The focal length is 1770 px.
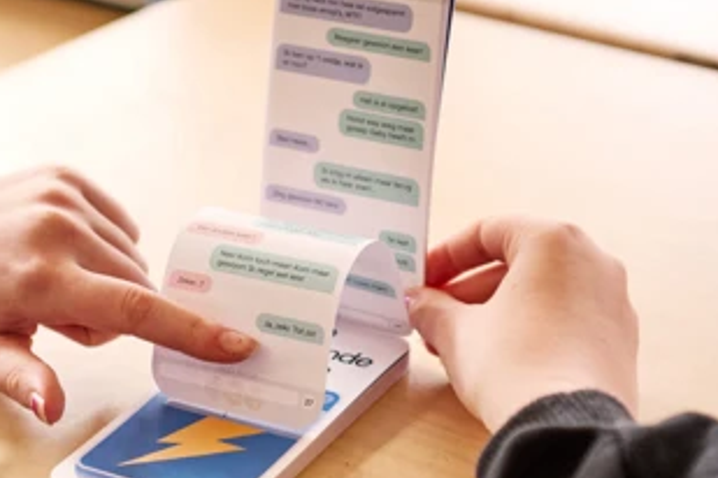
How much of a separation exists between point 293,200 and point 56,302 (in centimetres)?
15

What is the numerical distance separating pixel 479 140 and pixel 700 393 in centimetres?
33

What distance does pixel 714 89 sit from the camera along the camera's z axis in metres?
1.27

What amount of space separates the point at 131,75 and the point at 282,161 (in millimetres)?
354

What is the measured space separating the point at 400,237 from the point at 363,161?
0.05 m

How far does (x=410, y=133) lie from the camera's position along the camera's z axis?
0.93 metres

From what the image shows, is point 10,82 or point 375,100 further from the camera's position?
point 10,82

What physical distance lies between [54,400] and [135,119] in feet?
1.25

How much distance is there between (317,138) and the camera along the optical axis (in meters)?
0.96

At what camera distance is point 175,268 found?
907 millimetres

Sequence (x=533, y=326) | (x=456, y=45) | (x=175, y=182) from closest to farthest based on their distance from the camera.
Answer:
1. (x=533, y=326)
2. (x=175, y=182)
3. (x=456, y=45)

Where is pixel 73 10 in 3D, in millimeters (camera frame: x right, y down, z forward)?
(-254, -203, 1561)

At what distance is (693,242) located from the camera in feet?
3.50

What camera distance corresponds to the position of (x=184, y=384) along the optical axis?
90 centimetres

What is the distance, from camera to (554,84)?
4.20 feet

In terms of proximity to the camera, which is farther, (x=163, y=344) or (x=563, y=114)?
(x=563, y=114)

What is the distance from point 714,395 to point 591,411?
6.7 inches

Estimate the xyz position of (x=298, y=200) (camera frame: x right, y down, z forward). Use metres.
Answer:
(-0.03, -0.02, 0.98)

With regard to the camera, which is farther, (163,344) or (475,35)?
(475,35)

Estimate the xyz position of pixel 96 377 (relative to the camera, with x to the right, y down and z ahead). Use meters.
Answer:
(-0.14, 0.07, 0.94)

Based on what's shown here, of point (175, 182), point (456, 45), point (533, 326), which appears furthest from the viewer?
point (456, 45)

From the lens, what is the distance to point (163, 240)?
1061mm

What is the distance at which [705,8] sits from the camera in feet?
4.55
